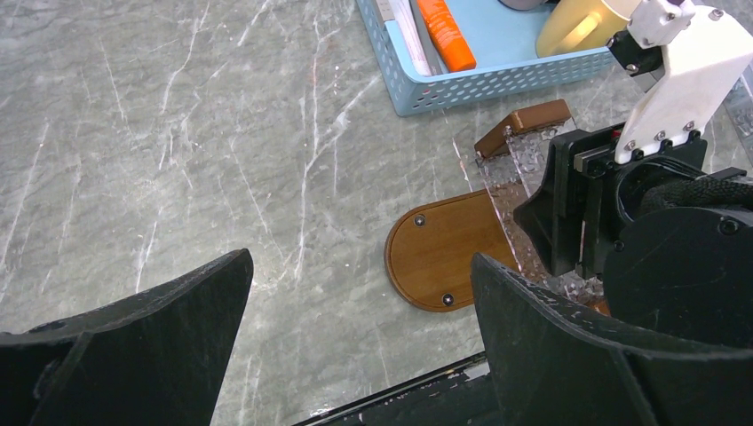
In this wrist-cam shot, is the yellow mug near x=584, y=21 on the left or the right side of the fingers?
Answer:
Right, as far as I can tell.
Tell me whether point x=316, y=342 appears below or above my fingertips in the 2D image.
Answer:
In the 2D image, point x=316, y=342 is below the fingertips.
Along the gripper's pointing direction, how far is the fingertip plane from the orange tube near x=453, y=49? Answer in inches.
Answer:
12.5 inches.
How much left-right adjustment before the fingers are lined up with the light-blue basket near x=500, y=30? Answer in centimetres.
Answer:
15.4 centimetres right or so.
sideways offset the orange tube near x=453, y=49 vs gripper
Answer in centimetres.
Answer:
It comes to 8.6 centimetres right.
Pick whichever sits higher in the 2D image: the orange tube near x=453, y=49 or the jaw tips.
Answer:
The orange tube near x=453, y=49 is higher in the 2D image.
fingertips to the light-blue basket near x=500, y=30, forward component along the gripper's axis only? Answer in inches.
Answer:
I'd say 15.2 inches.
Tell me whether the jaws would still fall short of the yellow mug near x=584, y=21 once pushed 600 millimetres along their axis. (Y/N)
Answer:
N
